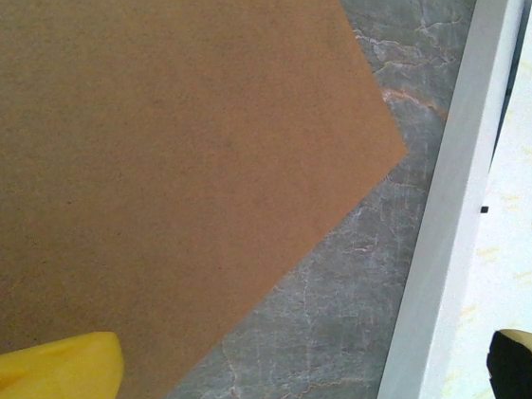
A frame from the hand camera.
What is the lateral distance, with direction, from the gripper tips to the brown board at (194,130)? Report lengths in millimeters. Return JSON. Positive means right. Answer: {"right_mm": -42}
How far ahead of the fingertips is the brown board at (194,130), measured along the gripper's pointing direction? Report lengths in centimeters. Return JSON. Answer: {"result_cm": 7.2}
